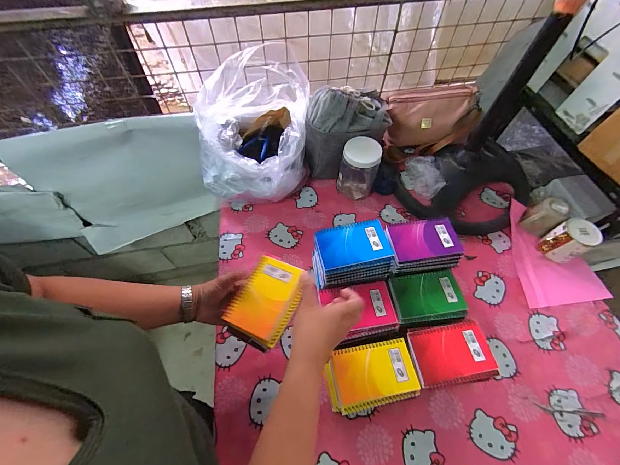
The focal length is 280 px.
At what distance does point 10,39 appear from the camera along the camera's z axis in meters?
0.579

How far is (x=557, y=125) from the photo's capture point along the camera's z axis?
29.60 inches

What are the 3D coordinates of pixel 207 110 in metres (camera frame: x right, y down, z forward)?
(-0.254, -0.303, 0.681)

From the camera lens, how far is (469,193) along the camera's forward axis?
79.9 centimetres

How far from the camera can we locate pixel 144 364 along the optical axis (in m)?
0.269

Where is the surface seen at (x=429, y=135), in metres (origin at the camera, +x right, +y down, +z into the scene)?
(0.347, -0.283, 0.802)

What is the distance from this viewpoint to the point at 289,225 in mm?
763

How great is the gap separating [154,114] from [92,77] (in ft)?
0.503

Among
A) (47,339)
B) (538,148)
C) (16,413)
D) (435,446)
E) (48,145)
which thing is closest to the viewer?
(16,413)

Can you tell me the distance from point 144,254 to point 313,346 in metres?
1.082

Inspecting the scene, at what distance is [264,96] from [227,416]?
0.753 m

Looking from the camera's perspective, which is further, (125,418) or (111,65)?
(111,65)

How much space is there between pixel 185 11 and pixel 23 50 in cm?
37.0

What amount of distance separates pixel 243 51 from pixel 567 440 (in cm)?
104.6

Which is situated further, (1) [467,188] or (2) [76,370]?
(1) [467,188]

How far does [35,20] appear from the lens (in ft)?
1.732

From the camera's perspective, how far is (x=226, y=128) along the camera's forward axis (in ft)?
2.514

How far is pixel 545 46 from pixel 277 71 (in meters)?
0.563

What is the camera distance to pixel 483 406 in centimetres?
55.3

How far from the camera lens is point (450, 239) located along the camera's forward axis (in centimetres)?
54.8

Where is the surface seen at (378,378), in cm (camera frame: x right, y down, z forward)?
(11.4, 24.4, 46.5)

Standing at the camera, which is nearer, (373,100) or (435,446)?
(435,446)

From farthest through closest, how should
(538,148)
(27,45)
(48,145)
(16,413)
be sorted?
(538,148) → (48,145) → (27,45) → (16,413)
